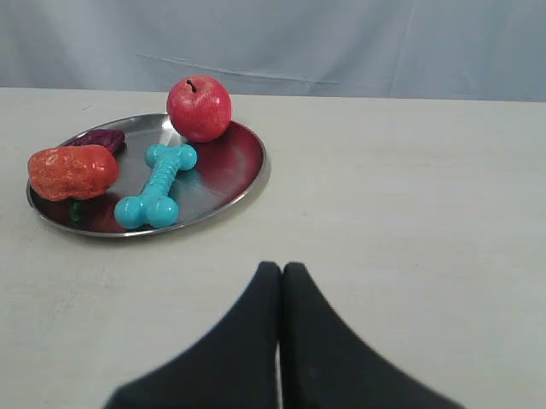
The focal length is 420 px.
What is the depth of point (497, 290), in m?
0.347
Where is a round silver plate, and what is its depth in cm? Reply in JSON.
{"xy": [237, 171], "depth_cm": 49.5}
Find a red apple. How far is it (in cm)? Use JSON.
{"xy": [198, 108], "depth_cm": 51.3}
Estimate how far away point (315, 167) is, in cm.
50.9
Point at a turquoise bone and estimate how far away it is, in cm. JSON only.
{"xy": [159, 187], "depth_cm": 43.4}
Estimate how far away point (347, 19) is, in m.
0.982
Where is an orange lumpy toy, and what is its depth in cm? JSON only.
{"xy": [72, 171], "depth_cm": 40.8}
